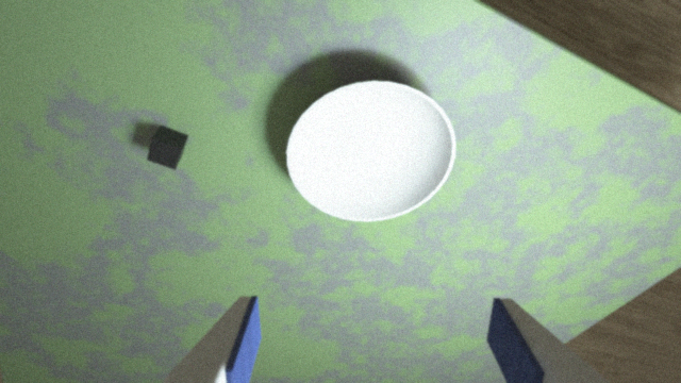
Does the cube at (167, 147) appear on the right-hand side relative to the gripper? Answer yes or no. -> no
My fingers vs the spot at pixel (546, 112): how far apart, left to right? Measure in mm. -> right by 219 millimeters
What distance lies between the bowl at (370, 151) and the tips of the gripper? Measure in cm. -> roughly 36.3 centimeters
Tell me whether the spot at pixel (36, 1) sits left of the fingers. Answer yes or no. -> yes
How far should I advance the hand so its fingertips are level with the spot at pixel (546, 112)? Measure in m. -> roughly 0.355 meters
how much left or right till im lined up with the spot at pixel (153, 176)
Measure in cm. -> left by 24.3 centimeters
